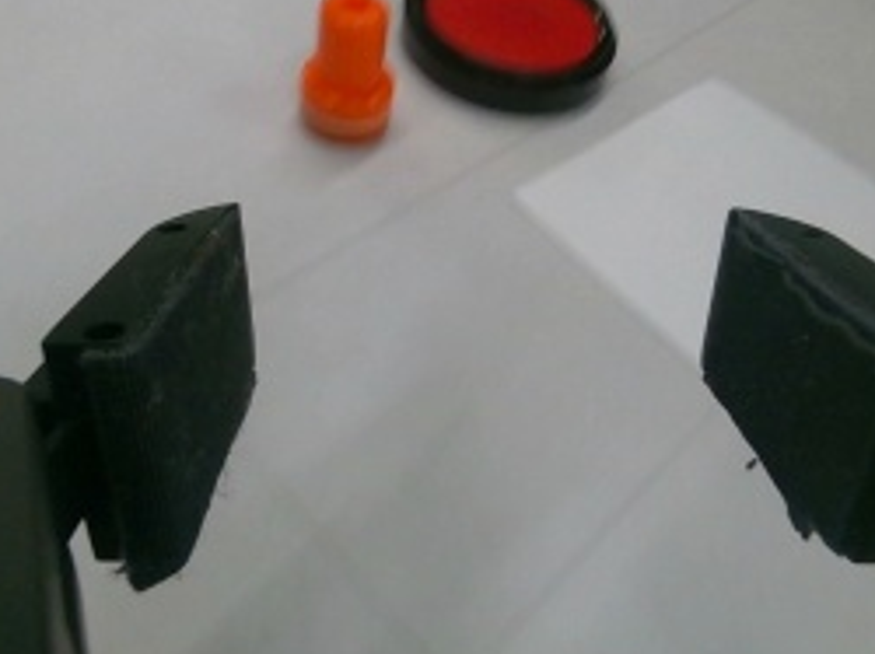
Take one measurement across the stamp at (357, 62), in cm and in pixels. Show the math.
Actual size ≈ 2.2 cm
Edge pixels: (306, 62), (386, 62)
Size in pixels = 386 - 306 = 80 px
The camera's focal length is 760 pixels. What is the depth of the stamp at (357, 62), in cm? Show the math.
Depth = focal length · actual size / size in pixels = 760 · 2.2 / 80 = 20.9 cm
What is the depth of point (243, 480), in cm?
15.4
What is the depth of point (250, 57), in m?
0.227
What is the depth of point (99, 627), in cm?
13.4
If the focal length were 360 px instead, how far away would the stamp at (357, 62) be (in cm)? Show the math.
Depth = focal length · actual size / size in pixels = 360 · 2.2 / 80 = 9.9 cm
